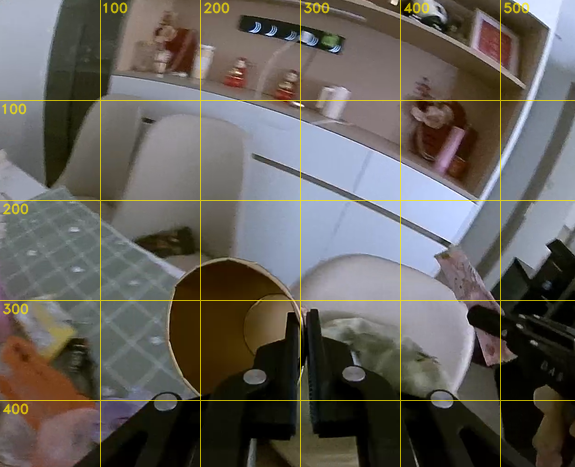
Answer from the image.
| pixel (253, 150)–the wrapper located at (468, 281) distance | 911mm |
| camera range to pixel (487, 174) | 777mm |
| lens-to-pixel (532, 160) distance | 1739mm |
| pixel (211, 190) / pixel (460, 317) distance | 790mm |
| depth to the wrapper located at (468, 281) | 194mm |
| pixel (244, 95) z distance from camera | 981mm |
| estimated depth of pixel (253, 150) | 995mm |
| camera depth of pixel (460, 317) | 410mm |
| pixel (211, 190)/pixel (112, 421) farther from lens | pixel (211, 190) |
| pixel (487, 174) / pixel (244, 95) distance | 921mm |
